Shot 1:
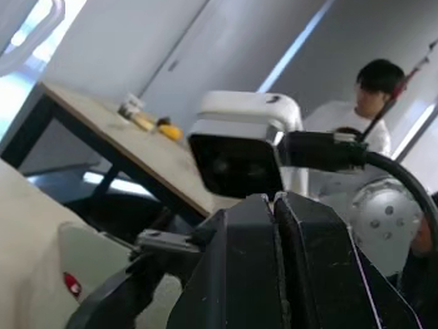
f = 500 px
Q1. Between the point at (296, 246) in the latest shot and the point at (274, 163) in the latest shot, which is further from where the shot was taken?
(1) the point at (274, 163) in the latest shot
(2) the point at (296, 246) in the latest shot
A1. 1

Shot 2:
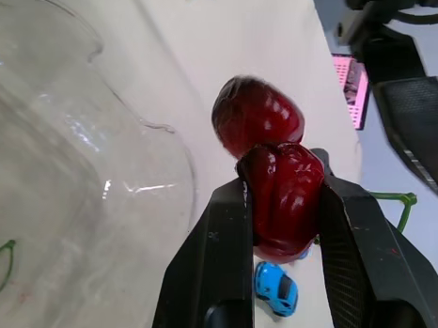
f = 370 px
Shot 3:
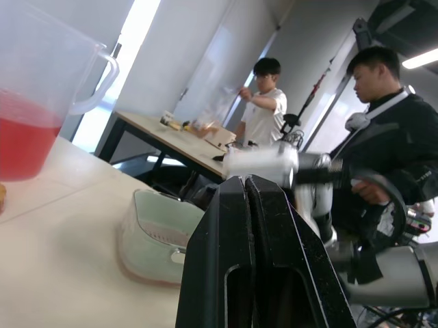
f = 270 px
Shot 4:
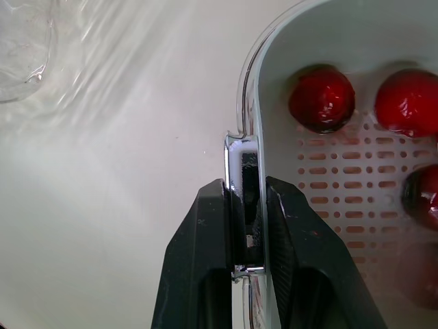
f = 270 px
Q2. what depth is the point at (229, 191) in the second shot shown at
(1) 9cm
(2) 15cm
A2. 1

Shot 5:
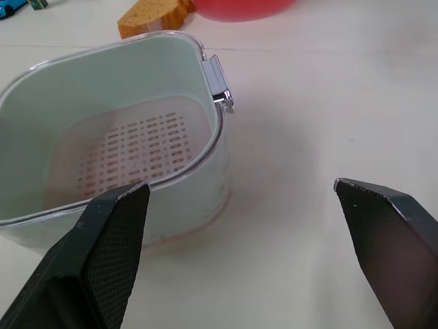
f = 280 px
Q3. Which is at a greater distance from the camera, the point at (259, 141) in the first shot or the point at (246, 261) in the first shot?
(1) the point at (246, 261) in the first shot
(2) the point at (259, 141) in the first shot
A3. 2

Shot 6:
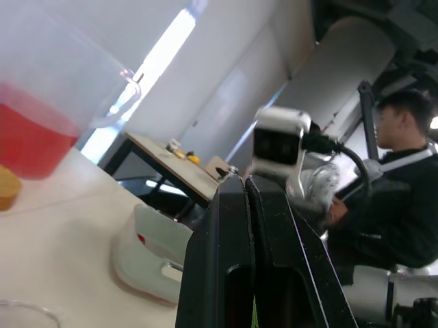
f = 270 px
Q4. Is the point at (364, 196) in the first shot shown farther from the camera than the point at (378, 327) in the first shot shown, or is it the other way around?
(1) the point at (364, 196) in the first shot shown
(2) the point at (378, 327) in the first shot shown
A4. 1

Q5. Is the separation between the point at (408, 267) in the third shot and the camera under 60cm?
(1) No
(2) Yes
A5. 2

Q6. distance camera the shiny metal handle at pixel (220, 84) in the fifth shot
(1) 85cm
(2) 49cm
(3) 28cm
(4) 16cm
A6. 4

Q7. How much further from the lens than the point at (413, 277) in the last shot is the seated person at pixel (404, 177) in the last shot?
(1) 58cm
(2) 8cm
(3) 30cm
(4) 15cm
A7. 1

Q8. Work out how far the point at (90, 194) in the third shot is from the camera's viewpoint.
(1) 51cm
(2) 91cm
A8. 1

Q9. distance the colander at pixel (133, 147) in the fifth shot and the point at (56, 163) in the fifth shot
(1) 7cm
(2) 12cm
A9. 1

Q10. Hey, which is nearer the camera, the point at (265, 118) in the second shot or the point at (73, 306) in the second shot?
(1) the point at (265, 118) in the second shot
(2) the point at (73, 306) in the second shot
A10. 1

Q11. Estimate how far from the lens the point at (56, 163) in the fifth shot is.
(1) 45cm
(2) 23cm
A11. 2

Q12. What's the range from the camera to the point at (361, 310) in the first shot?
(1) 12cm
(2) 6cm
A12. 2

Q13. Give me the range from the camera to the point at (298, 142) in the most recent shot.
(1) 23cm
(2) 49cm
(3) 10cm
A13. 1

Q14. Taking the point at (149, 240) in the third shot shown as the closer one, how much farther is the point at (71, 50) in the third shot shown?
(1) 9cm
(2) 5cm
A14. 1

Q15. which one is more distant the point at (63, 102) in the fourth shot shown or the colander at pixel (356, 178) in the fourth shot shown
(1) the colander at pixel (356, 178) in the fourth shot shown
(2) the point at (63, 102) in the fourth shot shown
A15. 2

